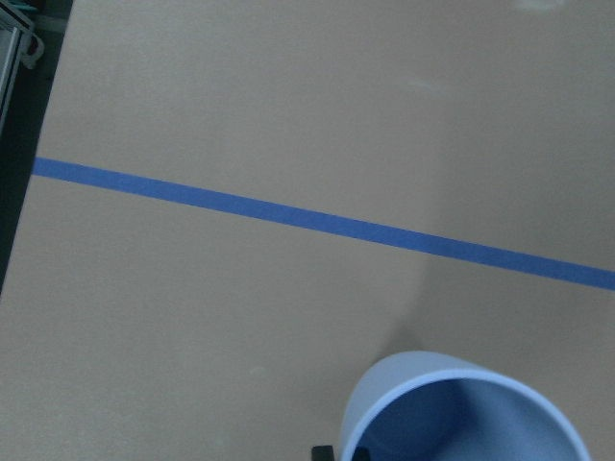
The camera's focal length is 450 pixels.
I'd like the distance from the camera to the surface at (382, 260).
Maybe 24.0 centimetres.
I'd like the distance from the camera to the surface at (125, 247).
Maybe 24.3 centimetres.
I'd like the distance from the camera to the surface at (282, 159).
Maybe 24.5 centimetres.
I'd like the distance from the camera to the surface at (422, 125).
Maybe 24.4 centimetres.
